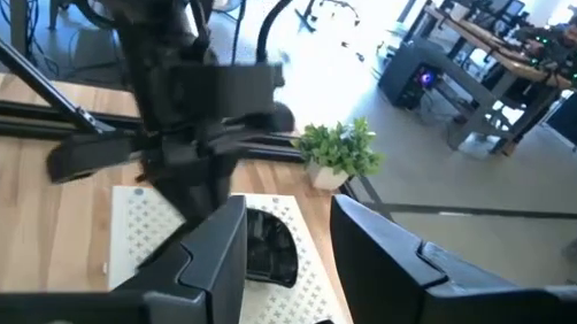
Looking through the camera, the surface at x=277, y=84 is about 24.4 cm away.
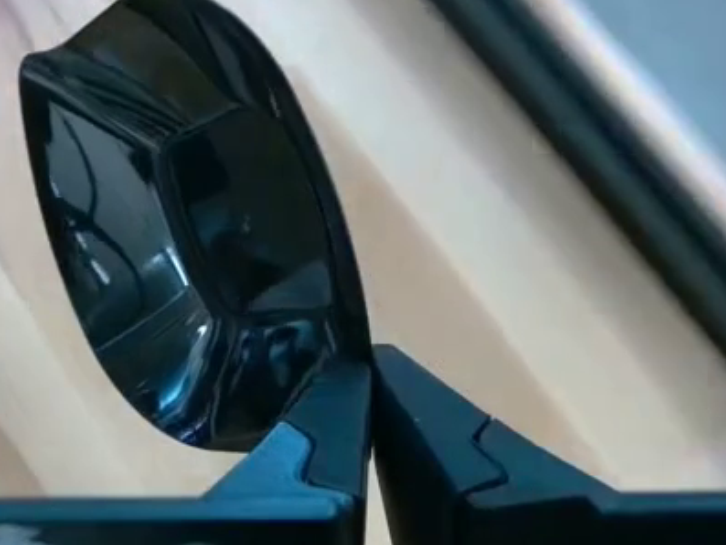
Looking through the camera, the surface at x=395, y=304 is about 20.6 cm away.
